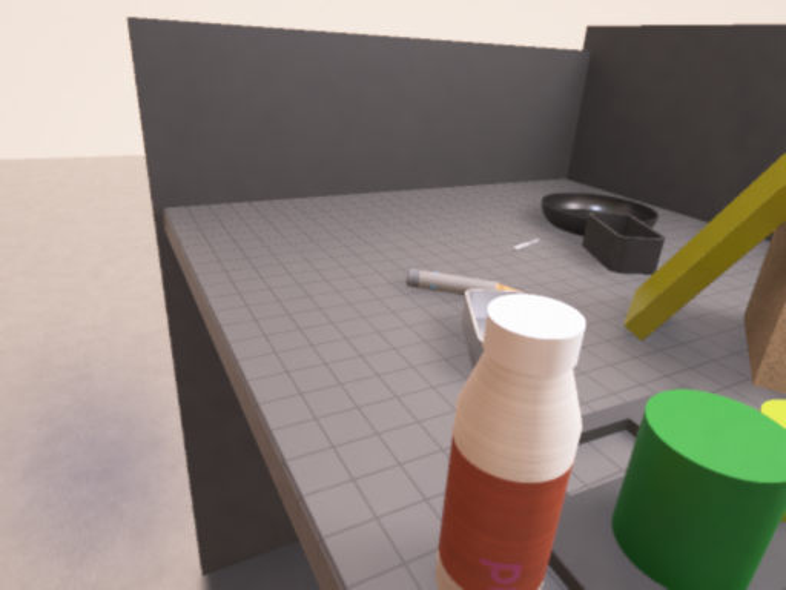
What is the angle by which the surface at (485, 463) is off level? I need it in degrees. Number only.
90
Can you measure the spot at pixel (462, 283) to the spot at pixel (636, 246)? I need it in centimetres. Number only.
20
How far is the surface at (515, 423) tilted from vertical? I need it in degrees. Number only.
19
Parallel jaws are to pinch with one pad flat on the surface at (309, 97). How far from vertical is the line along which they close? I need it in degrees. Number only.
90
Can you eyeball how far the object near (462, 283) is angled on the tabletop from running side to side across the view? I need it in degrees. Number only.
16
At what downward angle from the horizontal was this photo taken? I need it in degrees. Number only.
25
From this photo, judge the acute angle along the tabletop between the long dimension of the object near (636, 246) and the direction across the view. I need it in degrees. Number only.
87
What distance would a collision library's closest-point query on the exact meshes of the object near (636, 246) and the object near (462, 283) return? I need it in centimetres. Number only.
14
